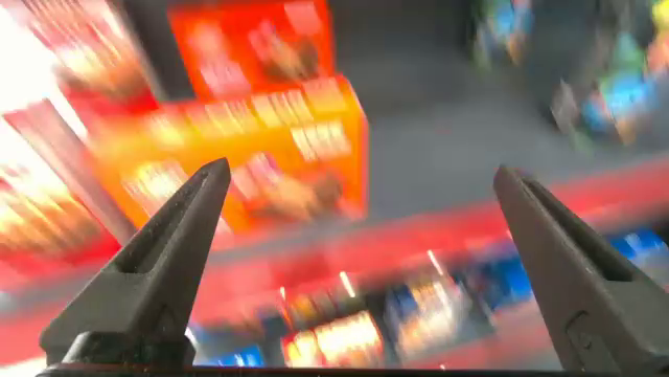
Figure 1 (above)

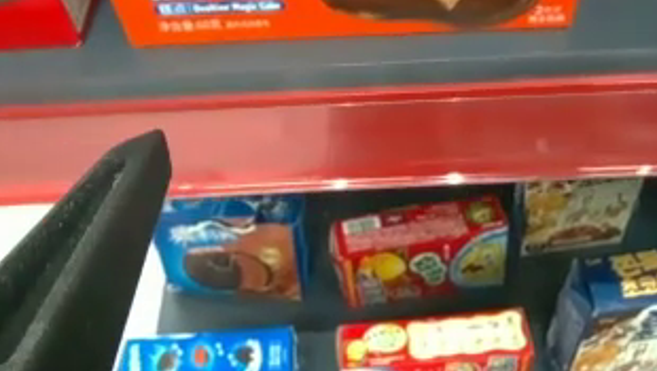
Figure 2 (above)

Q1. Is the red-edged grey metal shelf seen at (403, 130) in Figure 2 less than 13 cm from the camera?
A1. No.

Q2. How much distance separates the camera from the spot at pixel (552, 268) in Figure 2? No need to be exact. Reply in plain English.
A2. The camera depth at the spot at pixel (552, 268) in Figure 2 is 65 cm.

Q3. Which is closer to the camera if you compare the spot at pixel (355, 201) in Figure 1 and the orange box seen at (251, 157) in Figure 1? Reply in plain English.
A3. Between the spot at pixel (355, 201) in Figure 1 and the orange box seen at (251, 157) in Figure 1, the lens is nearest to the orange box seen at (251, 157) in Figure 1.

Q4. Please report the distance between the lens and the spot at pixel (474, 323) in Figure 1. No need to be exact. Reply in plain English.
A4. The spot at pixel (474, 323) in Figure 1 has a depth from the camera of 63 cm.

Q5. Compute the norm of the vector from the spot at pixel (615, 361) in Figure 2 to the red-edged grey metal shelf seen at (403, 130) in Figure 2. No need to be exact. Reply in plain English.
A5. The spot at pixel (615, 361) in Figure 2 and the red-edged grey metal shelf seen at (403, 130) in Figure 2 sit about 37 cm from each other.

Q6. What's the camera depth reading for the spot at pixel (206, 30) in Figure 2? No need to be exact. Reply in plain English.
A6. The spot at pixel (206, 30) in Figure 2 lies at roughly 28 cm from the camera.

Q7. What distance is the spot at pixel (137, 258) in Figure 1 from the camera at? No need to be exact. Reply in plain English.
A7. In camera coordinates, the spot at pixel (137, 258) in Figure 1 has a depth of 8 cm.

